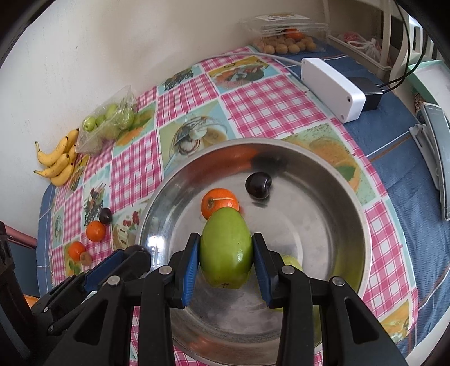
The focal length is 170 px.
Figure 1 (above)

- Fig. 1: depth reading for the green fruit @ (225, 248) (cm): 9.7
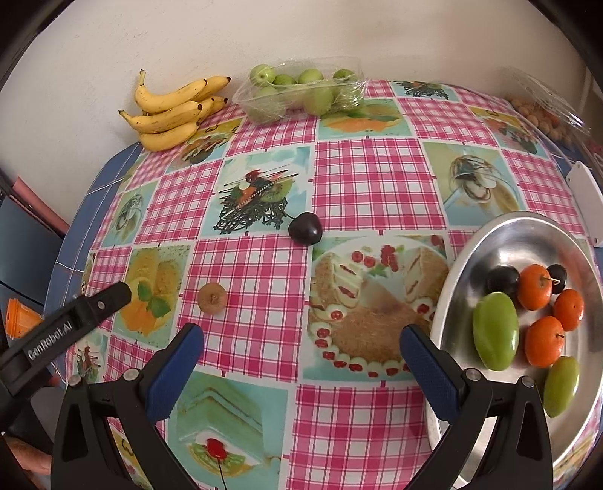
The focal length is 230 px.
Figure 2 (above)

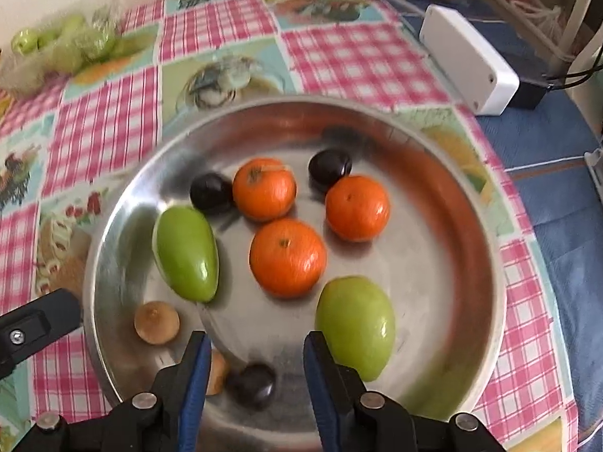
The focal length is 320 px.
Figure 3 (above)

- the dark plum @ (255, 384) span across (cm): 2.6
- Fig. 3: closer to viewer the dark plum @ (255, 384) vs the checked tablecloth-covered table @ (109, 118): dark plum
